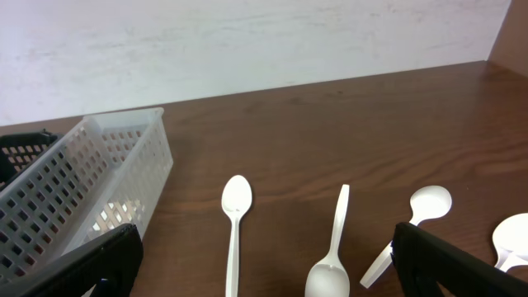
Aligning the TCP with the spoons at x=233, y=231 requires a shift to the left.
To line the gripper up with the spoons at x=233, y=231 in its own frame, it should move 3.3 cm left and 14.3 cm down.
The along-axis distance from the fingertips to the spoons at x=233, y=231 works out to 16.6 cm.
